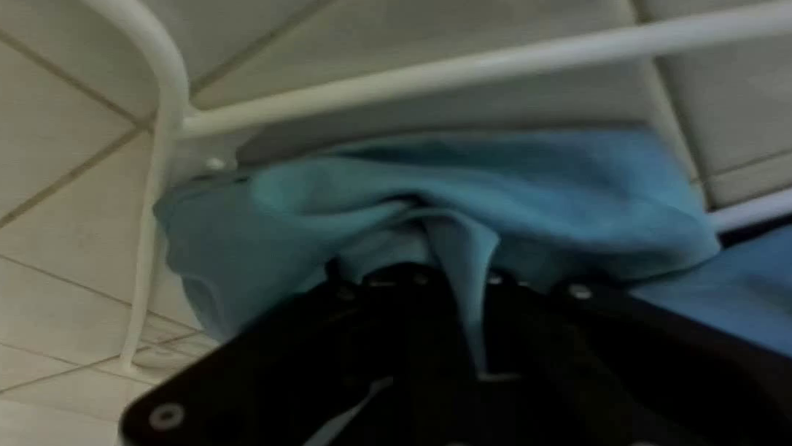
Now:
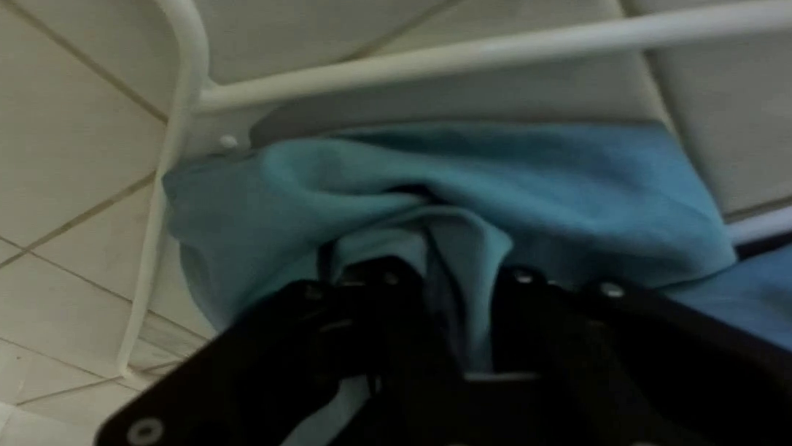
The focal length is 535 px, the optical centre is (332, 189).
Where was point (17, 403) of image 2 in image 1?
out of view
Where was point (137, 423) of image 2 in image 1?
on the gripper
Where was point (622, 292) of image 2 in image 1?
on the gripper
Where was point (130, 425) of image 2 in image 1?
on the gripper
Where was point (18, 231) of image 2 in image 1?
out of view
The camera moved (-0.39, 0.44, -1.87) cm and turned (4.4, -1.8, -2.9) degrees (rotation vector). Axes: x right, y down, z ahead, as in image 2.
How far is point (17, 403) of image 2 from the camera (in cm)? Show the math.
Same point in image 1: out of view, so can't triangulate
Estimated depth ≈ 40.8 cm
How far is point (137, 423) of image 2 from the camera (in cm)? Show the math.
Same point in image 1: it moves with the camera, so can't triangulate
Estimated depth ≈ 8.4 cm
